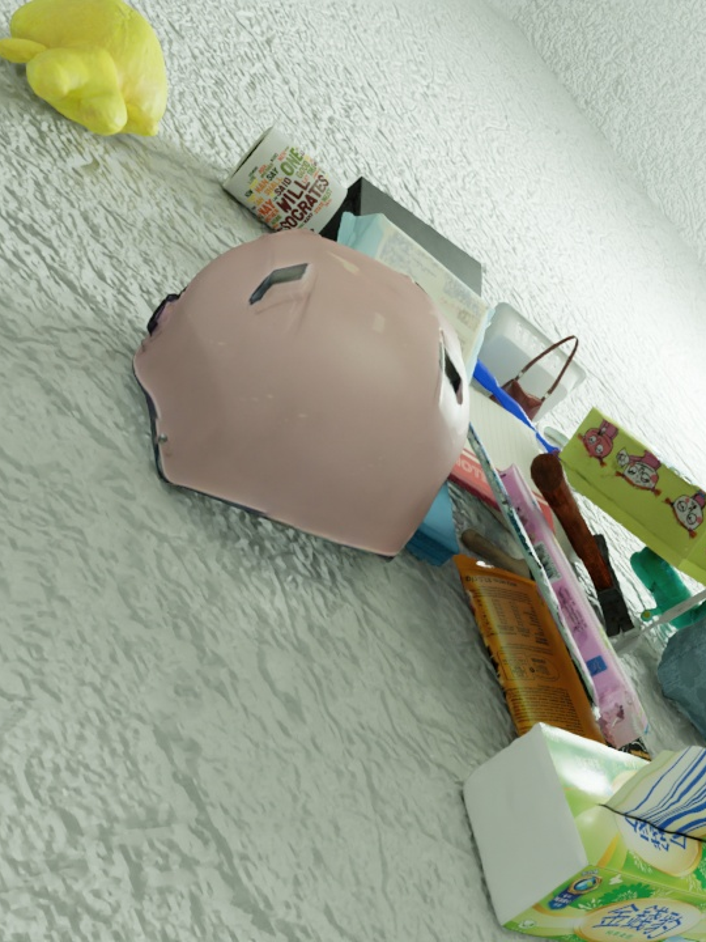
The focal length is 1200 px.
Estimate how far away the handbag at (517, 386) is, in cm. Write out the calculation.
Opposite edges: (515, 401), (579, 339)
Real size parallel to the image plane ≈ 9.3 cm
Size in pixels = √((579 − 515)² + (401 − 339)²) = 89 px
Depth = focal length × real size ÷ size in pixels = 1200 × 9.3 ÷ 89 = 125.4 cm
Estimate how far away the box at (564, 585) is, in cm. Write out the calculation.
Opposite edges: (475, 421), (625, 747)
Real size parallel to the image plane ≈ 26.4 cm
Size in pixels = √((625 − 475)² + (747 − 421)²) = 359 px
Depth = focal length × real size ÷ size in pixels = 1200 × 26.4 ÷ 359 = 88.2 cm
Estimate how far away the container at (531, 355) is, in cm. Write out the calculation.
Opposite edges: (492, 309), (569, 394)
Real size parallel to the image plane ≈ 12.5 cm
Size in pixels = √((569 − 492)² + (394 − 309)²) = 115 px
Depth = focal length × real size ÷ size in pixels = 1200 × 12.5 ÷ 115 = 130.4 cm
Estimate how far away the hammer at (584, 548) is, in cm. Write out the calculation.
Opposite edges: (541, 453), (626, 631)
Real size parallel to the image plane ≈ 16.5 cm
Size in pixels = √((626 − 541)² + (631 − 453)²) = 197 px
Depth = focal length × real size ÷ size in pixels = 1200 × 16.5 ÷ 197 = 100.5 cm
